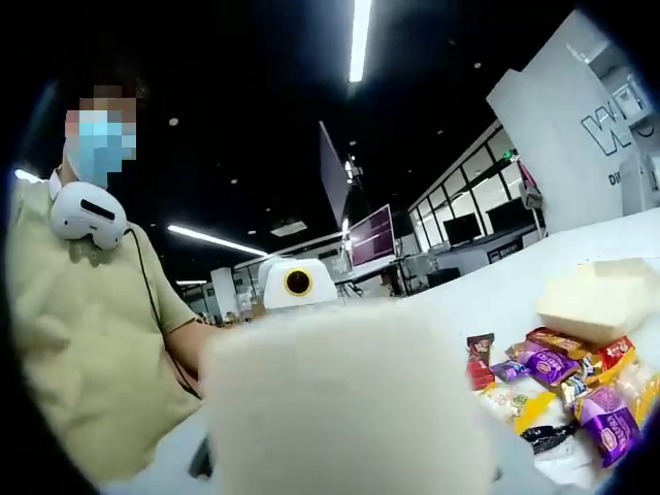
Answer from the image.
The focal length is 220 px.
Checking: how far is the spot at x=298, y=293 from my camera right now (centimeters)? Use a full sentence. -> In camera coordinates, the spot at x=298, y=293 has a depth of 21.1 cm.
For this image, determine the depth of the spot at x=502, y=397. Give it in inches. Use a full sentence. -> The distance from the camera to the spot at x=502, y=397 is 4.1 in.
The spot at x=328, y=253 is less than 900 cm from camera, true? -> yes
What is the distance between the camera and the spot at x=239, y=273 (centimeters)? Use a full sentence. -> The z-distance from the camera to the spot at x=239, y=273 is 440.2 cm.
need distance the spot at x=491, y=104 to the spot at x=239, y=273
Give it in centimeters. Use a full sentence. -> Taking depth into account, the spot at x=491, y=104 and the spot at x=239, y=273 are 549.2 cm apart.
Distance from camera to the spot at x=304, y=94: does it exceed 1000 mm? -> yes
